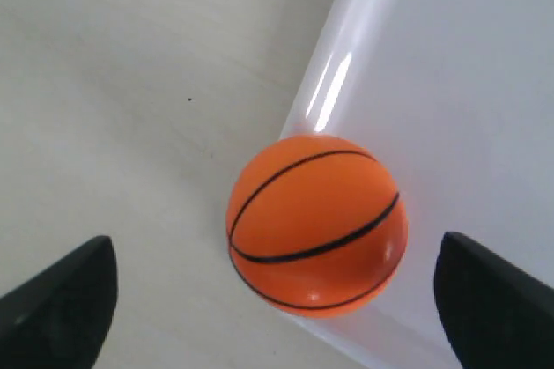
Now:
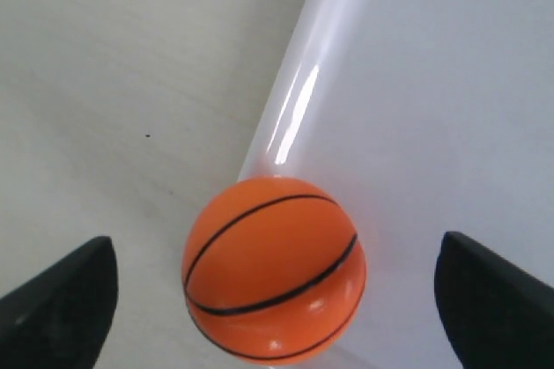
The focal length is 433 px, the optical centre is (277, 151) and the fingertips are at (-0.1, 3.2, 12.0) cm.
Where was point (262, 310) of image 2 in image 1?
[303, 260]
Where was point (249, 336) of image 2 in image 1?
[288, 285]
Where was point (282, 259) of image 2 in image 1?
[324, 212]
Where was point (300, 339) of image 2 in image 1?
[339, 292]
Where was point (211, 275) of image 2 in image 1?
[255, 225]
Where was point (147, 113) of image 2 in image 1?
[190, 77]
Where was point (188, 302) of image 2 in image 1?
[231, 251]
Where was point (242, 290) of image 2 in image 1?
[284, 239]
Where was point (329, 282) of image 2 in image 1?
[370, 237]
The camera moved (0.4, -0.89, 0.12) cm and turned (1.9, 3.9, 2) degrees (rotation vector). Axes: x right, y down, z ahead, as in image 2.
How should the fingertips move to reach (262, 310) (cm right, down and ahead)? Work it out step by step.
Match in image 1: (303, 260)
Lens distortion: small
Corrected for the turn = (303, 260) rotated by (-1.9, -3.9, -2) degrees = (278, 275)
Parallax in y = 275 − 310 = -35 px
Pixels from centre = 275 − 151 = 124 px
Depth = (focal length × move down − pixels from centre × move ahead) / parallax = (433 × (-0.89) − 124 × 0.12) / (-35) = (-385.37 − 14.88) / (-35) = -400.25 / (-35) = 11.4 cm
Right of the camera = (x − centre x) × depth / focal length = (262 − 277) × 11.4 / 433 = -0.4 cm
Down from the camera = (y − centre y) × depth / focal length = (310 − 151) × 11.4 / 433 = 4.2 cm
Offset = (right, down, depth) − fingertips = (-0.4, 4.2, 11.4) − (-0.1, 3.2, 12.0) = (-0.3, 1.0, -0.6) cm
Would the fingertips close on that exact spot? yes
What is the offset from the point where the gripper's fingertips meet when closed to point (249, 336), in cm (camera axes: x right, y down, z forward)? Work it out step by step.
Match in image 1: (288, 285)
Lens distortion: small
Corrected for the turn = (288, 285) rotated by (-1.9, -3.9, -2) degrees = (263, 301)
Parallax in y = 301 − 336 = -35 px
Pixels from centre = 301 − 151 = 150 px
Depth = (focal length × move down − pixels from centre × move ahead) / parallax = (433 × (-0.89) − 150 × 0.12) / (-35) = (-385.37 − 18) / (-35) = -403.37 / (-35) = 11.5 cm
Right of the camera = (x − centre x) × depth / focal length = (249 − 277) × 11.5 / 433 = -0.7 cm
Down from the camera = (y − centre y) × depth / focal length = (336 − 151) × 11.5 / 433 = 4.9 cm
Offset = (right, down, depth) − fingertips = (-0.7, 4.9, 11.5) − (-0.1, 3.2, 12.0) = (-0.6, 1.7, -0.5) cm
Would the fingertips close on that exact spot? maybe
